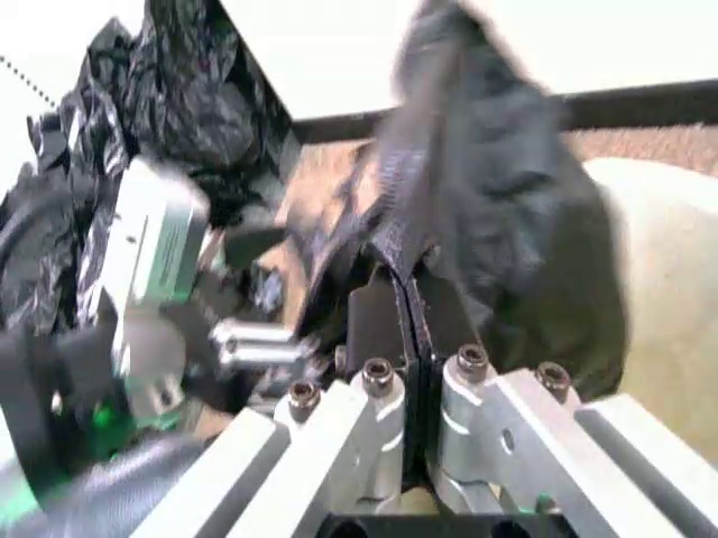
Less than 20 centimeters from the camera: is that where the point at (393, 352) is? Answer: Yep
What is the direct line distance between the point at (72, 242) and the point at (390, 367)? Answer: 90.2 centimeters
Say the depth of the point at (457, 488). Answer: 9.2 centimeters
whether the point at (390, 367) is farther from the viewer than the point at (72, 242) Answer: Nope
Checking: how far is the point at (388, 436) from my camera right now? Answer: 8.4 centimeters
